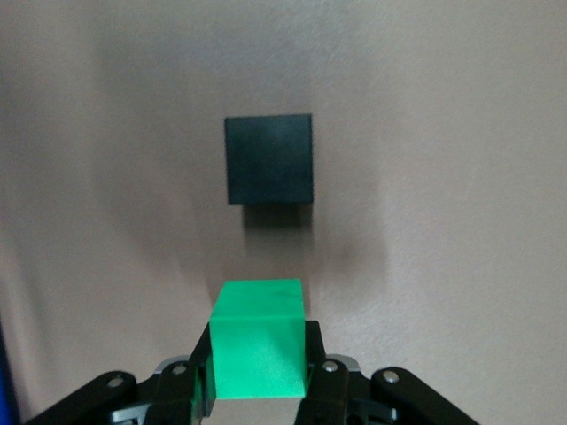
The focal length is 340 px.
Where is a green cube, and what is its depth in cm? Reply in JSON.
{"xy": [260, 351], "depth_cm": 12.3}
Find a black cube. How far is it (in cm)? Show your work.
Position in the image: (268, 158)
Edges: (267, 116), (271, 204)
Size in the image = sqrt((271 - 267)^2 + (204 - 116)^2) = 88 px
Physical size ≈ 3.4 cm
Depth = focal length * physical size / size in the image = 340 * 3.4 / 88 = 13.1 cm
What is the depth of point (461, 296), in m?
0.173
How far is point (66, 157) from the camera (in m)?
0.179
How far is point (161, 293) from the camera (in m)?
0.184
